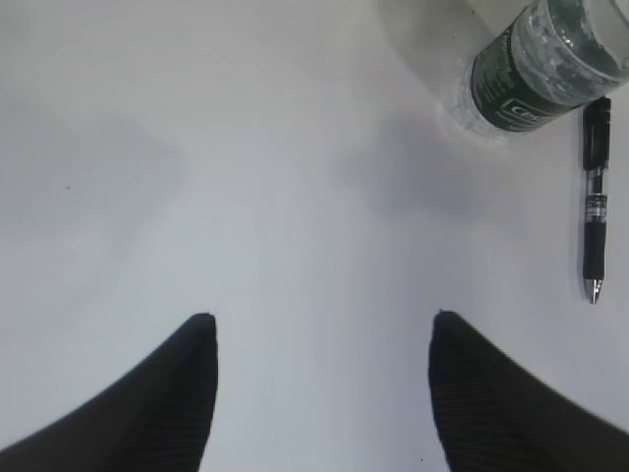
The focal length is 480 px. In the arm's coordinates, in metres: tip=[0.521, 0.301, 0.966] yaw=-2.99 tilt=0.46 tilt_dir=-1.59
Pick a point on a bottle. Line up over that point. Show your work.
Bottle: pixel (560, 56)
Going straight down, the gripper lands at: (293, 294)
Offset right in the picture: about 0.117 m
Offset up in the picture: about 0.117 m
Picture right, in the arm's axes = (cos(yaw), sin(yaw)) = (cos(-2.99), sin(-2.99)) = (-0.989, -0.151)
Picture up, in the arm's axes = (-sin(yaw), cos(yaw)) = (0.151, -0.989)
Move = offset right * picture right + offset up * picture up = 0.117 * (-0.989, -0.151) + 0.117 * (0.151, -0.989) = (-0.098, -0.133) m
New position = tip + move = (0.521, 0.301) + (-0.098, -0.133) = (0.423, 0.168) m
Distance to move = sqrt((-0.098)^2 + (-0.133)^2) = 0.165 m
Lined up to begin with (within 0.02 m)? 0.165 >= 0.02, so no
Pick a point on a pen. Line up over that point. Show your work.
Pen: pixel (597, 113)
Going straight down, the gripper lands at: (293, 294)
Offset right in the picture: about 0.203 m
Offset up in the picture: about 0.123 m
Picture right, in the arm's axes = (cos(yaw), sin(yaw)) = (cos(-2.99), sin(-2.99)) = (-0.989, -0.151)
Picture up, in the arm's axes = (-sin(yaw), cos(yaw)) = (0.151, -0.989)
Move = offset right * picture right + offset up * picture up = 0.203 * (-0.989, -0.151) + 0.123 * (0.151, -0.989) = (-0.182, -0.152) m
New position = tip + move = (0.521, 0.301) + (-0.182, -0.152) = (0.339, 0.149) m
Distance to move = sqrt((-0.182)^2 + (-0.152)^2) = 0.237 m
Lined up to begin with (within 0.02 m)? 0.237 >= 0.02, so no
